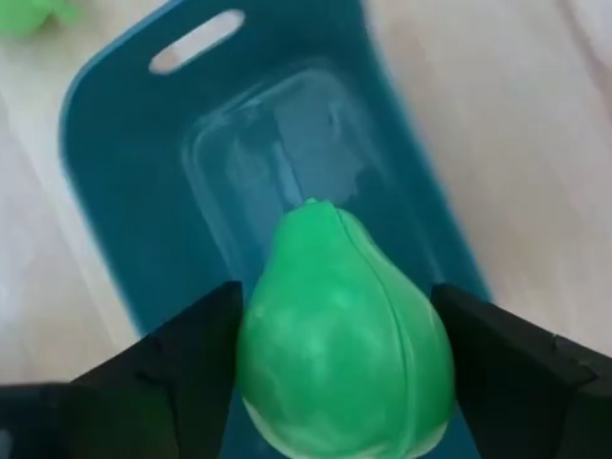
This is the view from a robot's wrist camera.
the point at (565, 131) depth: 0.15 m
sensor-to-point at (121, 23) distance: 0.18 m
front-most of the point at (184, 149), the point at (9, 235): The point at (184, 149)
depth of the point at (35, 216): 0.20 m
